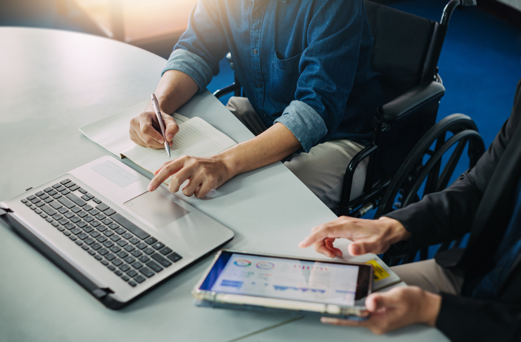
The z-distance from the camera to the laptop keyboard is 36 inches.
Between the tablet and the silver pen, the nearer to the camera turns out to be the tablet.
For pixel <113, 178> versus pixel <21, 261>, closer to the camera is pixel <21, 261>.
